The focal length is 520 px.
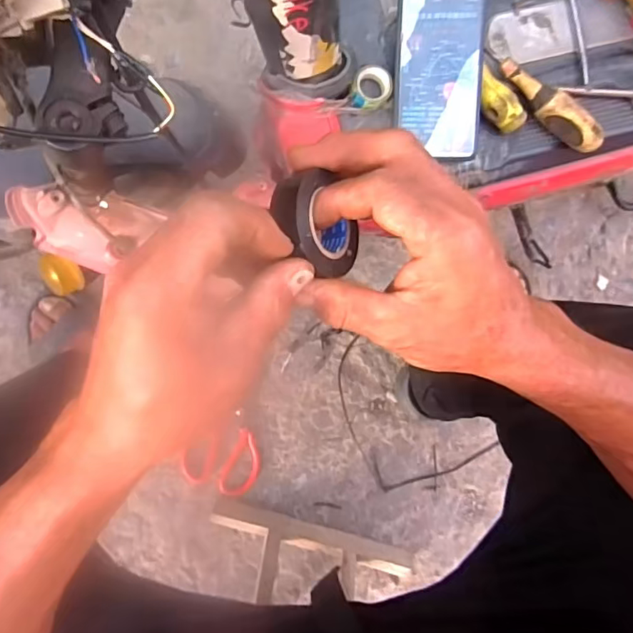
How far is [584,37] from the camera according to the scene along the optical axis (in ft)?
1.652

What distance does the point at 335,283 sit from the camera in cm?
25.8

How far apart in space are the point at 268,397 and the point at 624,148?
569 mm

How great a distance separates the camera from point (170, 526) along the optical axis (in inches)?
32.63

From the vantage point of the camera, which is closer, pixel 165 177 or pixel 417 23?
pixel 417 23

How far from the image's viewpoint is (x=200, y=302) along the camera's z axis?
0.698 feet

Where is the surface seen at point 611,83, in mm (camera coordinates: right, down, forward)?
(300, -239, 527)

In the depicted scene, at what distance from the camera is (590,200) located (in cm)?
90.1

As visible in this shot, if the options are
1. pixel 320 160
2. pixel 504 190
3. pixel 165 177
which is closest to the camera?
pixel 320 160

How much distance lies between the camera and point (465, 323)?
253 millimetres

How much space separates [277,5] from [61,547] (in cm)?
32.5

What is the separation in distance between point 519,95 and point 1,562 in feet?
1.734

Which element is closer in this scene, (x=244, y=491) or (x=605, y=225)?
(x=244, y=491)

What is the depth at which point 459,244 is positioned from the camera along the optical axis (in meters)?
0.235

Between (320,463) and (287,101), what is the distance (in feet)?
1.904

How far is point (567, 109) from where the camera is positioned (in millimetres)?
473

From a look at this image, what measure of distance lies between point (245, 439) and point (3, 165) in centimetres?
52.8

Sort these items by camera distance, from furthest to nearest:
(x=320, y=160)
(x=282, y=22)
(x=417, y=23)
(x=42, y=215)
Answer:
(x=417, y=23) > (x=42, y=215) > (x=282, y=22) > (x=320, y=160)

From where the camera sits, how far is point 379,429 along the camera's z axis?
853mm

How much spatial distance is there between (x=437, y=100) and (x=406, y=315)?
11.63 inches

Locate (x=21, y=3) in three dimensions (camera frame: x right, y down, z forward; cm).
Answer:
(-11.2, -11.9, 18.2)

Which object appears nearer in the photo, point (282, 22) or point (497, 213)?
point (282, 22)

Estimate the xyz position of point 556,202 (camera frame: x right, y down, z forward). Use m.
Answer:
(0.398, -0.194, 0.877)
